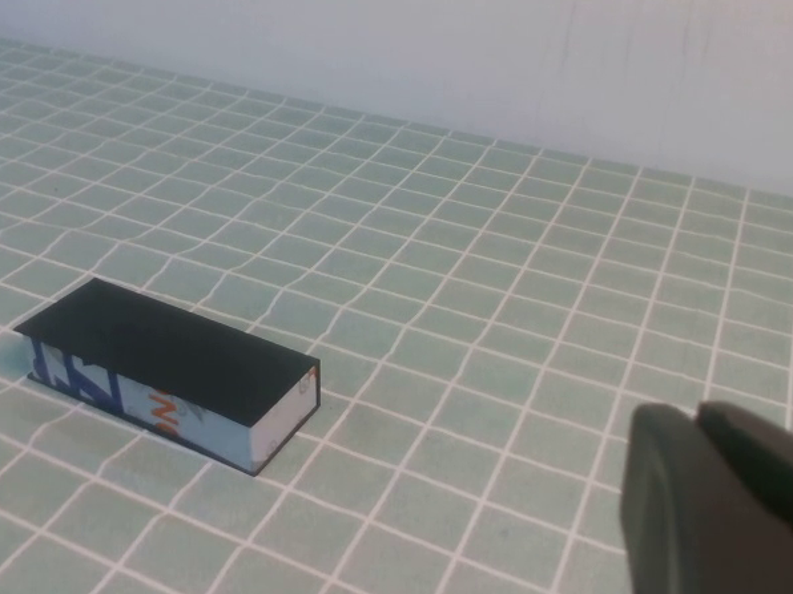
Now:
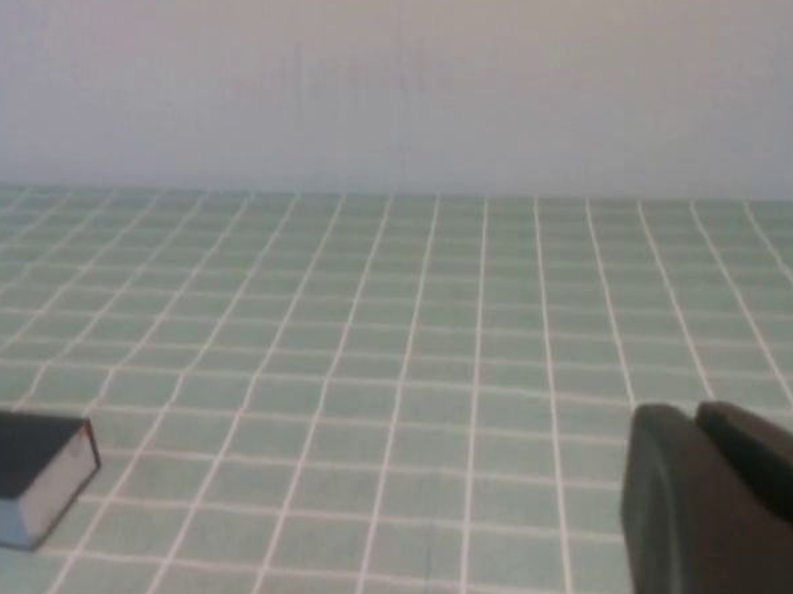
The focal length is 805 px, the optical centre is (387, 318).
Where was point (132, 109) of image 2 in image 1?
[397, 39]
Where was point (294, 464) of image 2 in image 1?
[499, 452]
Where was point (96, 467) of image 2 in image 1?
[316, 406]
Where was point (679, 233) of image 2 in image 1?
out of view
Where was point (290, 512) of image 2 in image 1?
[489, 503]
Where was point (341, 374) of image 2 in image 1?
[558, 364]
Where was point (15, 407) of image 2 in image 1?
[251, 326]
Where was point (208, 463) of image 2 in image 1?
[416, 428]
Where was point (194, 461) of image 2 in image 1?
[404, 423]
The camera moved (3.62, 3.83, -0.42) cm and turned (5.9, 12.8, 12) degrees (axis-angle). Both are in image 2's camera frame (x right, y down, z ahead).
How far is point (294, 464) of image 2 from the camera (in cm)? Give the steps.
In image 1: (499, 452)
Lens distortion: small
Without the rotation = (499, 452) rotated by (-5.9, -12.8, -12) degrees = (354, 529)
Shift in y = 529 - 464 = 65 px
Pixels from centre = 529 - 318 = 211 px
Depth = (focal length * move down - pixels from centre * move ahead) / shift = (805 * 3.83 - 211 * (-0.42)) / 65 = (3083.15 - (-88.62)) / 65 = 3171.77 / 65 = 48.8 cm
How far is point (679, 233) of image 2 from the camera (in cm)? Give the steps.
In image 1: out of view, so can't triangulate
Estimated depth ≈ 76.8 cm
